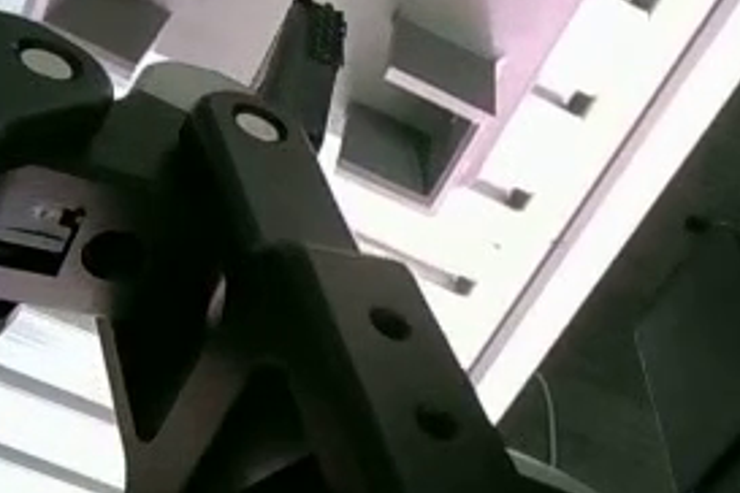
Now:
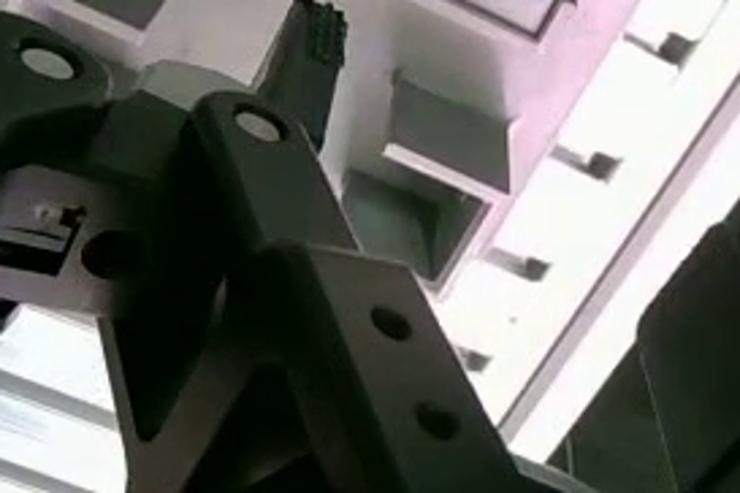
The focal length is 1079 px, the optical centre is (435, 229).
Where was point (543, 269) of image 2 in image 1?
[525, 199]
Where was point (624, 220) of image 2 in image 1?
[599, 155]
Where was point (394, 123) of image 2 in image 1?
[393, 55]
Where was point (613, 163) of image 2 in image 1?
[590, 101]
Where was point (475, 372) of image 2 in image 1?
[460, 300]
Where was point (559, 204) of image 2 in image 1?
[541, 137]
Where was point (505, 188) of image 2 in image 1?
[492, 112]
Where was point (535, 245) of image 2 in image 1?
[518, 176]
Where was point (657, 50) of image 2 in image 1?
out of view
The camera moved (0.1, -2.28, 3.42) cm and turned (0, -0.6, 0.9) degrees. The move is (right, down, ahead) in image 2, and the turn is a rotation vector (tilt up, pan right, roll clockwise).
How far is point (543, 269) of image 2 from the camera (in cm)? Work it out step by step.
Match in image 1: (525, 199)
Lens distortion: small
Corrected for the turn = (525, 199) rotated by (0, 0.6, -0.9) degrees = (536, 197)
Disparity in y = 197 - 269 = -72 px
Pixels from centre = 197 - 229 = -32 px
Depth = (focal length * move down - pixels from centre * move ahead) / disparity = (1079 * (-2.28) - (-32) * 3.42) / (-72) = (-2460.12 - (-109.44)) / (-72) = -2350.68 / (-72) = 32.6 cm
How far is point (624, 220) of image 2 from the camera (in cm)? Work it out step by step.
Match in image 1: (599, 155)
Lens distortion: small
Corrected for the turn = (599, 155) rotated by (0, 0.6, -0.9) degrees = (609, 152)
Disparity in y = 152 - 220 = -68 px
Pixels from centre = 152 - 229 = -77 px
Depth = (focal length * move down - pixels from centre * move ahead) / disparity = (1079 * (-2.28) - (-77) * 3.42) / (-68) = (-2460.12 - (-263.34)) / (-68) = -2196.78 / (-68) = 32.3 cm
